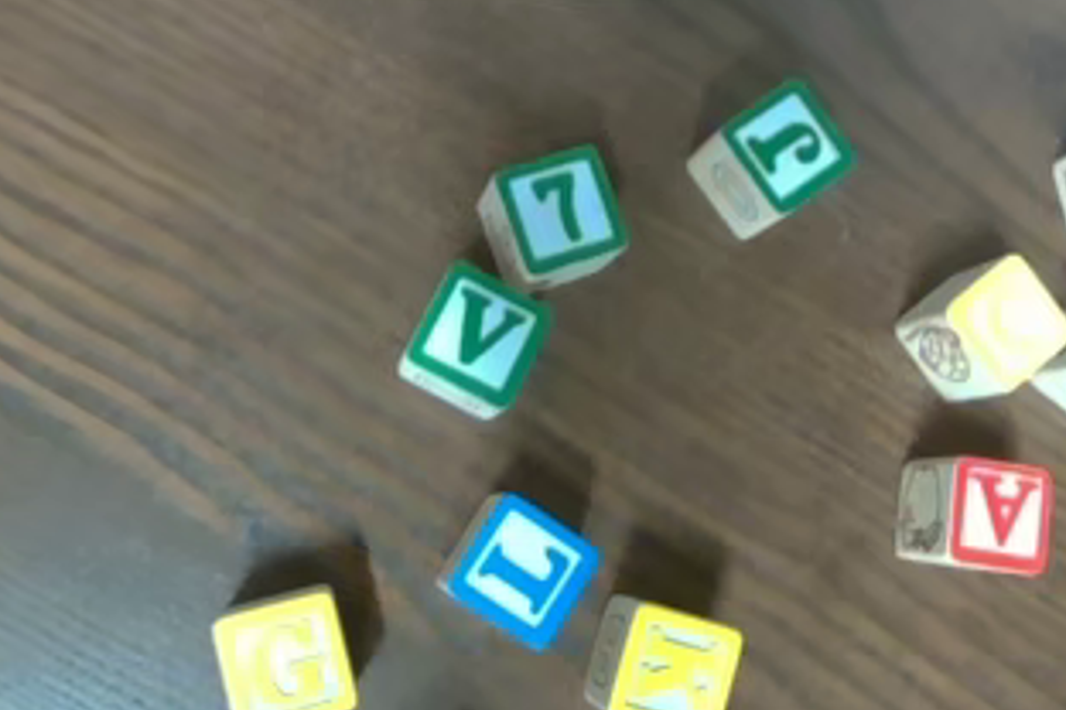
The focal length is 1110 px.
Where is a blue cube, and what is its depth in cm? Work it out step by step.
Position in the image: (524, 568)
Edges: (465, 533), (576, 607)
Size in the image = sqrt((576 - 465)^2 + (607 - 533)^2) = 133 px
Physical size: about 3.4 cm
Distance = focal length * physical size / size in the image = 1110 * 3.4 / 133 = 28.4 cm
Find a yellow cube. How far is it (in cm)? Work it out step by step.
Position in the image: (281, 636)
Edges: (222, 679), (341, 649)
Size in the image = sqrt((341 - 222)^2 + (679 - 649)^2) = 123 px
Physical size: about 3.0 cm
Distance = focal length * physical size / size in the image = 1110 * 3.0 / 123 = 27.1 cm
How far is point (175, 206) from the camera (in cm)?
31.1
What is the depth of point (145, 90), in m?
0.313
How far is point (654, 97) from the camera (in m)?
0.335
